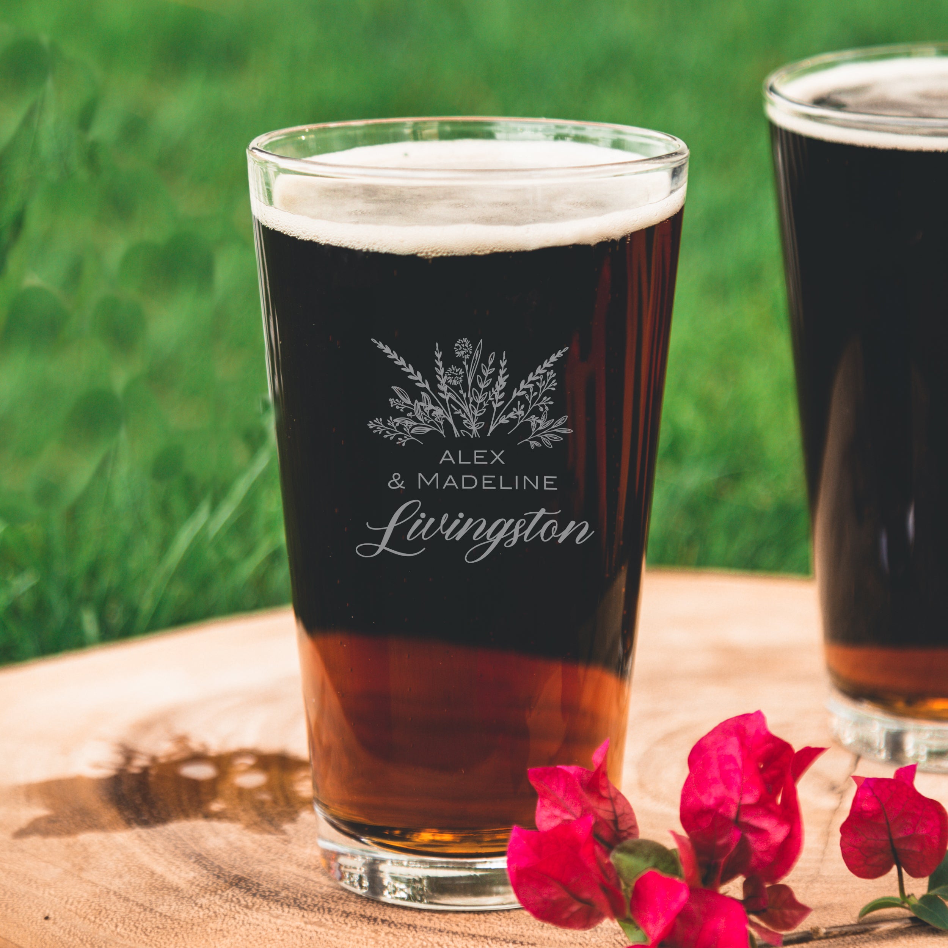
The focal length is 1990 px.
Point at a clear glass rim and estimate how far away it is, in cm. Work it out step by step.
Location: (414, 176)
Opposite edges: (247, 154), (687, 150)
Apparent size = √((687 - 247)² + (154 - 150)²) = 440 px
Physical size ≈ 8.8 cm
Depth = focal length × physical size / apparent size = 1990 × 8.8 / 440 = 39.8 cm
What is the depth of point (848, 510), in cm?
49.6
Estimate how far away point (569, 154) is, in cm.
44.1
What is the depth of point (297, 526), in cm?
42.9
